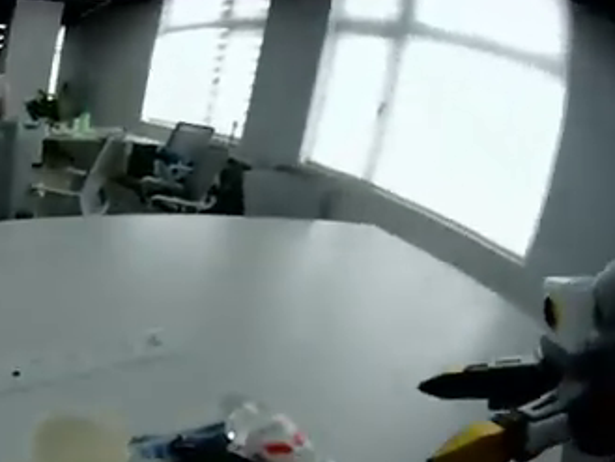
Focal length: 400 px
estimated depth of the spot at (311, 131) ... 2.902 metres
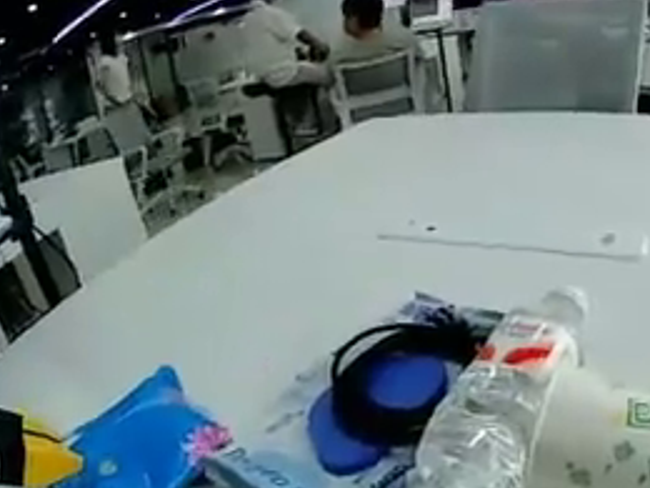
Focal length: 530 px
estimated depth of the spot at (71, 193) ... 2.112 metres
